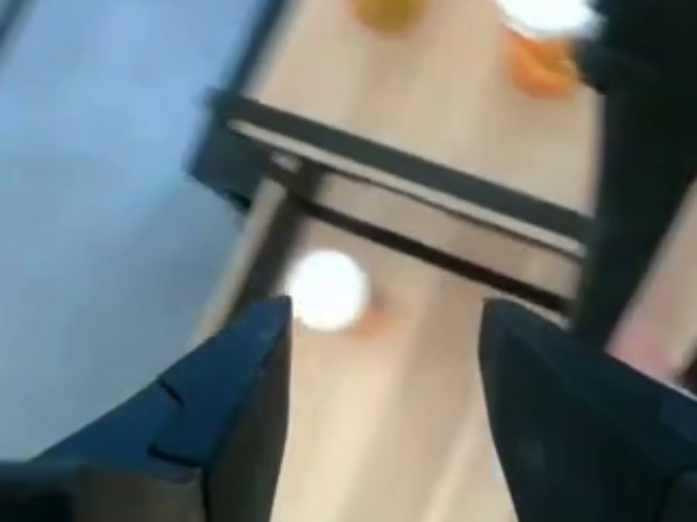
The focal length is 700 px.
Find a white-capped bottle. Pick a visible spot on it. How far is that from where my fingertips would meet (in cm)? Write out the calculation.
Where the fingertips would meet: at (389, 336), depth ~ 11.0 cm
White-capped bottle: at (324, 287), depth ~ 40.3 cm
Forward = object depth - fingertip depth = 40.3 - 11.0 = 29.3 cm
Right of the fingertips ~ -1.0 cm
Down from the fingertips ~ 2.3 cm
Total distance = sqrt(forward**2 + right**2 + down**2) = sqrt(29.3**2 + (-1.0)**2 + 2.3**2) = 29.4 cm
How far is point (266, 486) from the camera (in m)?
0.085
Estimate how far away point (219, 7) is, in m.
1.545
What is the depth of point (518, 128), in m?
0.319
